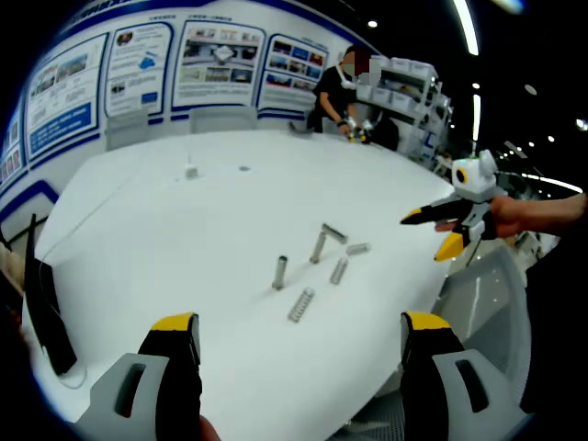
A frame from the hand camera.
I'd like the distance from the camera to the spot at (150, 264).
237 mm

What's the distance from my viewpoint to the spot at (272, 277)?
279 mm

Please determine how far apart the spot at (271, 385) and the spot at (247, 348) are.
52 mm

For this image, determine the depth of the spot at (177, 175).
467 mm

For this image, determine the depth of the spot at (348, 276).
307 mm

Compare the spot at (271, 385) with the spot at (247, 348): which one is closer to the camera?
The spot at (271, 385)

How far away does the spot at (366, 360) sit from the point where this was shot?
192 mm

